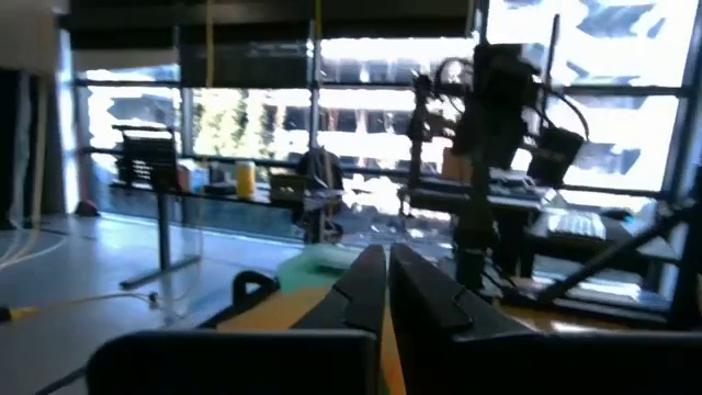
Operator: Distance of the spot at pixel (376, 17) from camera < 20 feet?
[A] No [B] Yes
Robot: B
Operator: Where along the depth axis is the spot at pixel (187, 151), counting from the camera?
[A] 12.4 feet [B] 26.5 feet
Robot: A
Operator: Who's farther from the camera here, the spot at pixel (128, 326) or the spot at pixel (414, 291)?
[A] the spot at pixel (128, 326) [B] the spot at pixel (414, 291)
Robot: A
Operator: If I drew a straight line from the spot at pixel (272, 37) to the spot at pixel (414, 291), how long would it be?
[A] 12.3 feet [B] 7.5 feet
Robot: A
Operator: Distance of the spot at pixel (272, 37) from the lens?
[A] 46.3 feet [B] 5.4 feet [C] 22.7 feet [D] 11.1 feet
Robot: D
Operator: Camera distance of the spot at pixel (35, 108)?
[A] 12.1 feet [B] 5.7 feet
Robot: A
